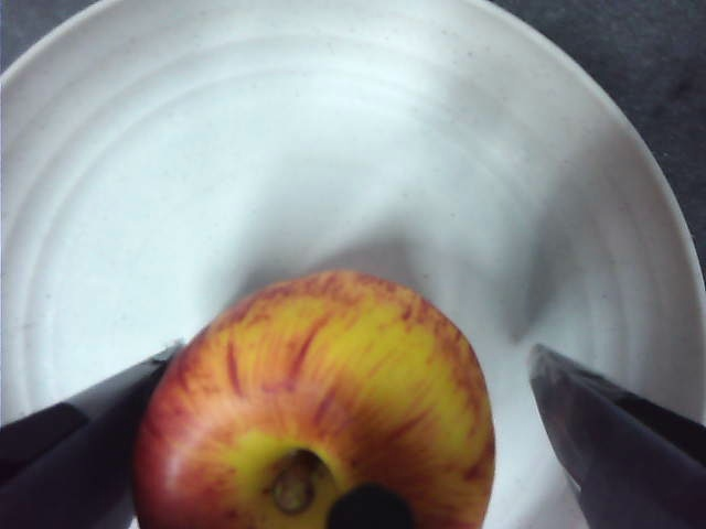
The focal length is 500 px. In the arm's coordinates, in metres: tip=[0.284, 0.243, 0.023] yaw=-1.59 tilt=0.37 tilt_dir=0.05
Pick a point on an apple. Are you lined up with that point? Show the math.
Apple: at (334, 382)
Going straight down, the gripper lands at: (361, 358)
Error right in the image ≈ -0.002 m
Error up in the image ≈ 0.008 m (as if seen from straight overhead; perspective puts the point's pixel below the landing spot)
Image right, in the arm's axes = (cos(yaw), sin(yaw)) = (cos(-1.59), sin(-1.59)) = (-0.019, -1.000)
Image up, in the arm's axes = (-sin(yaw), cos(yaw)) = (1.000, -0.019)
Move = error right × image right + error up × image up = -0.002 × (-0.019, -1.000) + 0.008 × (1.000, -0.019) = (0.008, 0.002) m
Target = tip + move = (0.284, 0.243) + (0.008, 0.002) = (0.292, 0.245) m
Length of the move = √(0.008² + 0.002²) = 0.008 m
Lined up (within 0.02 m)? 0.008 < 0.02, so yes
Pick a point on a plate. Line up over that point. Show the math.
Plate: at (204, 151)
Going straight down, the gripper lands at: (361, 358)
Error right in the image ≈ -0.043 m
Error up in the image ≈ 0.055 m
Image right, in the arm's axes = (cos(yaw), sin(yaw)) = (cos(-1.59), sin(-1.59)) = (-0.019, -1.000)
Image up, in the arm's axes = (-sin(yaw), cos(yaw)) = (1.000, -0.019)
Move = error right × image right + error up × image up = -0.043 × (-0.019, -1.000) + 0.055 × (1.000, -0.019) = (0.056, 0.042) m
Target = tip + move = (0.284, 0.243) + (0.056, 0.042) = (0.340, 0.285) m
Length of the move = √(0.056² + 0.042²) = 0.070 m
Lined up before moving (within 0.02 m)? 0.070 ≥ 0.02, so no
